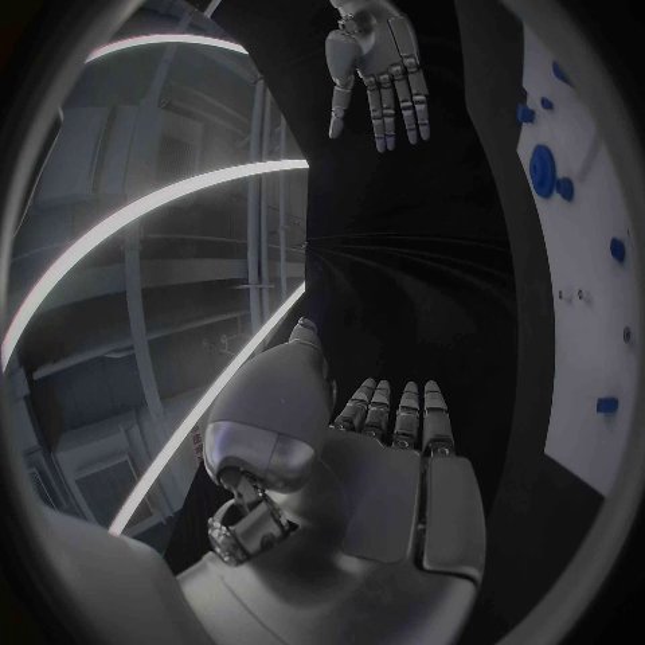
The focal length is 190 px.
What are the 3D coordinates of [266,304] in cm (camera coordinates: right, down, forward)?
(-73.5, -19.5, 223.0)

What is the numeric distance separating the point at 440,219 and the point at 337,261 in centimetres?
65.0

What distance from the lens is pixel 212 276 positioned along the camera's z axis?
1.826 m

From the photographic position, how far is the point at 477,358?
621 millimetres

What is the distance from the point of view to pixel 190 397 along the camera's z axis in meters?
1.992

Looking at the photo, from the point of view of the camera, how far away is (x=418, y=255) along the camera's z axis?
34.43 inches

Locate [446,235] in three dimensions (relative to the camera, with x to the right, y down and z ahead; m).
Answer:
(0.638, -0.371, 0.802)

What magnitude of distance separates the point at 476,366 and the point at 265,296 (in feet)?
7.031

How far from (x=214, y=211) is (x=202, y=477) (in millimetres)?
2214

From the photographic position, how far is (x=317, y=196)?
1.376 meters

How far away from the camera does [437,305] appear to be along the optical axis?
77.5 centimetres

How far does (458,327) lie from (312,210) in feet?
4.157

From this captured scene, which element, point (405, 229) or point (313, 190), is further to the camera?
point (313, 190)

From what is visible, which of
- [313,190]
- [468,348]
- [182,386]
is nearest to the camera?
[468,348]

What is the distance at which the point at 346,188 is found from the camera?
117.8 centimetres

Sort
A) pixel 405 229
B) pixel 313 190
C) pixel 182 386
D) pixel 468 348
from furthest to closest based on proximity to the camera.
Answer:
pixel 182 386
pixel 313 190
pixel 405 229
pixel 468 348

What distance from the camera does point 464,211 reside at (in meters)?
0.730

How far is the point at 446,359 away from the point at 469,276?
34.8cm

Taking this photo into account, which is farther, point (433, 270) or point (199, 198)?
point (199, 198)

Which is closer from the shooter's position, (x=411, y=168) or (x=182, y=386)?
(x=411, y=168)

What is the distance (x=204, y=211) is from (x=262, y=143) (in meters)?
1.056

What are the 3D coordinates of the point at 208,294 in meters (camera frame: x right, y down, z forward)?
(-1.433, -0.284, 1.990)

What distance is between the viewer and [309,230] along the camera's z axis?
1.415m
